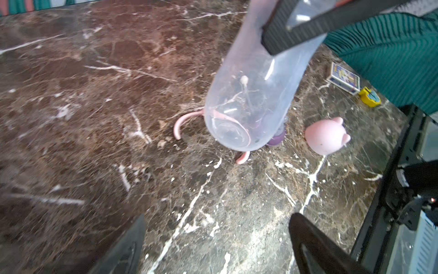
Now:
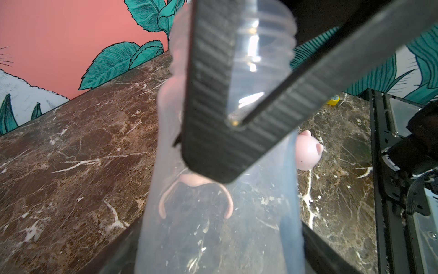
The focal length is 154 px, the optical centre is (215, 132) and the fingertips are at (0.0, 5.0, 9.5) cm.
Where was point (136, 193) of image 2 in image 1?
[160, 114]
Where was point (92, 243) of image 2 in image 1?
[115, 141]
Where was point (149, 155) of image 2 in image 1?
[178, 85]
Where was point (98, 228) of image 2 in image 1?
[122, 131]
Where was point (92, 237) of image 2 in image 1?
[116, 136]
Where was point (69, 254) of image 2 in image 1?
[94, 142]
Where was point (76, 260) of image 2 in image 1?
[100, 148]
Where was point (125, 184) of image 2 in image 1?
[151, 102]
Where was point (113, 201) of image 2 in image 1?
[138, 113]
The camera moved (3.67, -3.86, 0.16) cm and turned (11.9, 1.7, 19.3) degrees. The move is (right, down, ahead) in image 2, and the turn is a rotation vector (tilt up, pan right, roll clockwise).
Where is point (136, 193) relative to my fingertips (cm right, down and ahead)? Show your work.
Same point in image 1: (160, 114)
Lens distortion: small, but non-square pixels can throw off triangulation
Estimated depth ≈ 27.4 cm
Right of the camera ≈ -14.0 cm
Down from the camera ≈ 10.1 cm
From the fingertips = (right, down, depth) - fingertips = (-14.0, 10.1, 27.4) - (0.0, 5.0, 9.5) = (-14.0, 5.1, 17.9) cm
Would the fingertips close on that exact spot? no
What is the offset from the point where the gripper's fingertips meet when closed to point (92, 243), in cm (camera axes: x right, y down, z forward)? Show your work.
Same point in image 1: (115, 141)
Lens distortion: small, but non-square pixels can throw off triangulation
Estimated depth ≈ 22.6 cm
Right of the camera ≈ -18.1 cm
Down from the camera ≈ 15.3 cm
From the fingertips = (right, down, depth) - fingertips = (-18.1, 15.3, 22.6) - (0.0, 5.0, 9.5) = (-18.1, 10.3, 13.1) cm
Would the fingertips close on that exact spot? no
